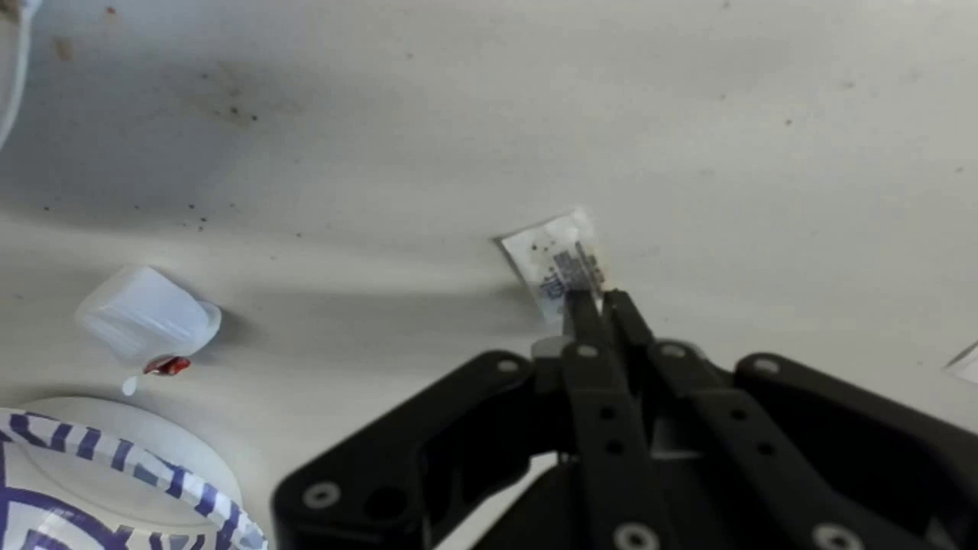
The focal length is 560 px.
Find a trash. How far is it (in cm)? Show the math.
Location: (154, 325)
Edge pixels: (106, 281), (191, 354)
Size in the image = √((191 - 106)² + (354 - 281)²) = 112 px
True size ≈ 3.6 cm
Distance from the camera = focal length · true size / size in the image = 560 · 3.6 / 112 = 18.0 cm
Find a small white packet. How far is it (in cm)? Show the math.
Location: (552, 250)
Edge pixels: (523, 282), (596, 243)
Size in the image = √((596 - 523)² + (282 - 243)²) = 83 px
True size ≈ 2.6 cm
Distance from the camera = focal length · true size / size in the image = 560 · 2.6 / 83 = 17.5 cm
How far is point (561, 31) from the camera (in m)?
0.134
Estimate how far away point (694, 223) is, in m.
0.164
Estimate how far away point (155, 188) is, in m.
0.170
